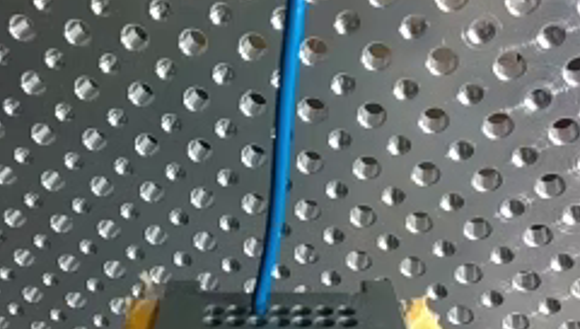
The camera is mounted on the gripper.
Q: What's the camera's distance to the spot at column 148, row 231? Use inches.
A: About 11.2 inches
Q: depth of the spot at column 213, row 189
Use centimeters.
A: About 26.8 centimeters
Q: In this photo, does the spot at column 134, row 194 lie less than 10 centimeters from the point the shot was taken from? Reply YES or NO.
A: NO
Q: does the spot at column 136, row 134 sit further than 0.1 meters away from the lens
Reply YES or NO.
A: YES
